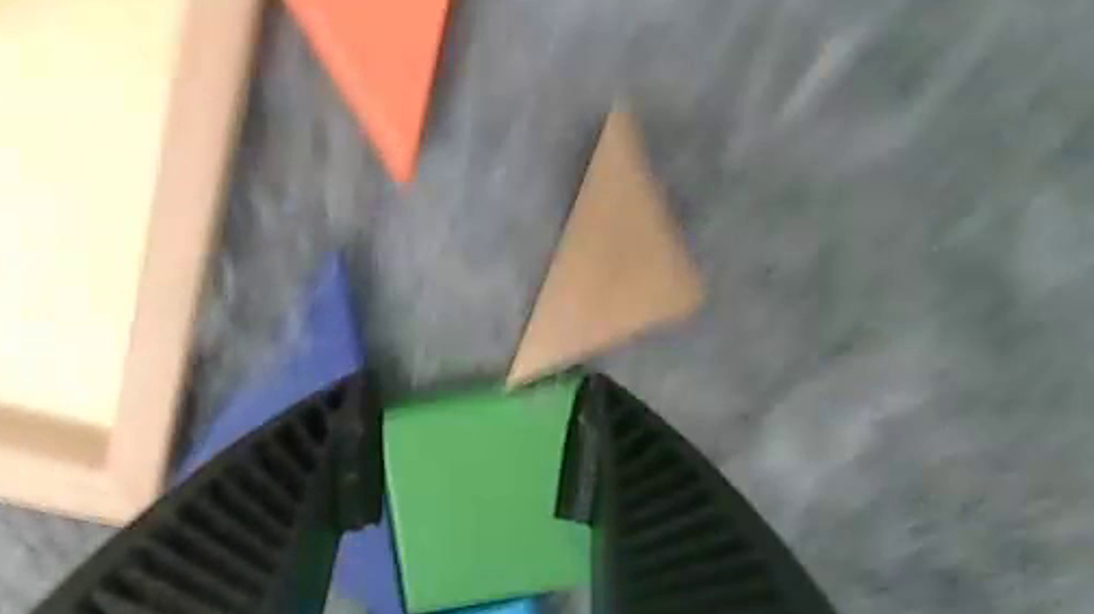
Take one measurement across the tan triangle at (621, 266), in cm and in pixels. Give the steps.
Actual size ≈ 2.4 cm
Endpoints: (559, 242), (703, 298)
Size in pixels = sqrt((703 - 559)^2 + (298 - 242)^2) = 155 px
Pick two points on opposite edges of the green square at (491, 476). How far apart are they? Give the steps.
Actual size ≈ 3.7 cm
Endpoints: (477, 390), (511, 600)
Size in pixels = sqrt((511 - 477)^2 + (600 - 390)^2) = 213 px
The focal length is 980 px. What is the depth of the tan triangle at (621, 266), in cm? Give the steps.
Distance from the camera = focal length * actual size / size in pixels = 980 * 2.4 / 155 = 15.2 cm
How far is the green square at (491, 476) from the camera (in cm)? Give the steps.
Distance from the camera = focal length * actual size / size in pixels = 980 * 3.7 / 213 = 17.0 cm
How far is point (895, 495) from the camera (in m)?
0.17
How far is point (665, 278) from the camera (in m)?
0.16
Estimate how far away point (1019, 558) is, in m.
0.17
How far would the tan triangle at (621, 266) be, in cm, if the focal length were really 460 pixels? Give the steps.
Distance from the camera = focal length * actual size / size in pixels = 460 * 2.4 / 155 = 7.1 cm
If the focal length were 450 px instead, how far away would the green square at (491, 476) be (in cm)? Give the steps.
Distance from the camera = focal length * actual size / size in pixels = 450 * 3.7 / 213 = 7.8 cm
